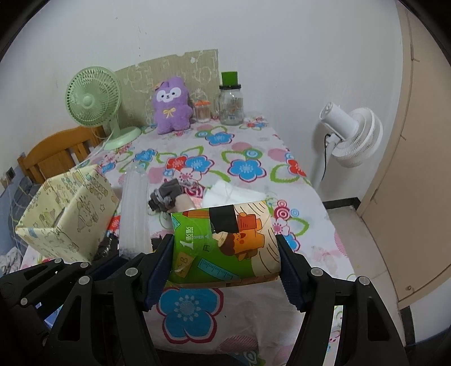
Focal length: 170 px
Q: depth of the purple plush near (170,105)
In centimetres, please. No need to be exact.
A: 51 centimetres
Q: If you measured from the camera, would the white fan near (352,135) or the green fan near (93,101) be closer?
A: the green fan
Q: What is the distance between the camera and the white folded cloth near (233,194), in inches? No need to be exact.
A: 11 inches
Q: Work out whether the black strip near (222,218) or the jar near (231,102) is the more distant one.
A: the jar
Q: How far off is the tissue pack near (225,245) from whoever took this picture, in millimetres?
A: 103 millimetres
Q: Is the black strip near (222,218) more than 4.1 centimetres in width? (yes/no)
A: no
